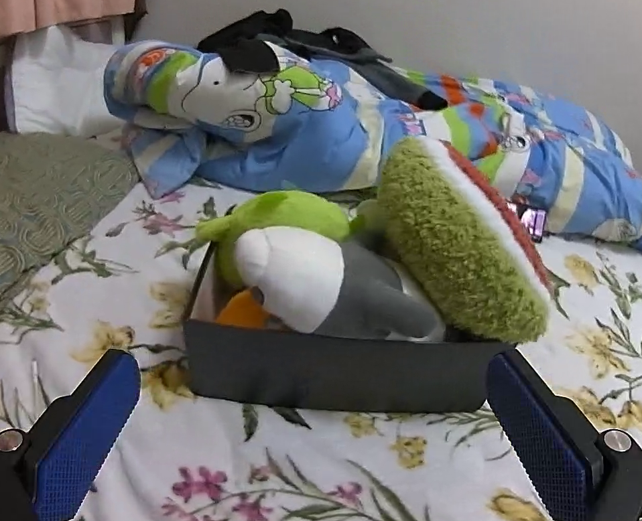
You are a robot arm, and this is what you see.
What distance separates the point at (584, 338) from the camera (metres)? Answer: 0.543 metres
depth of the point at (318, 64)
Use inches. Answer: 40.4 inches
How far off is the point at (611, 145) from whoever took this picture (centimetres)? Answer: 114.0 centimetres
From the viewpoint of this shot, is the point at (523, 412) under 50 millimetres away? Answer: No
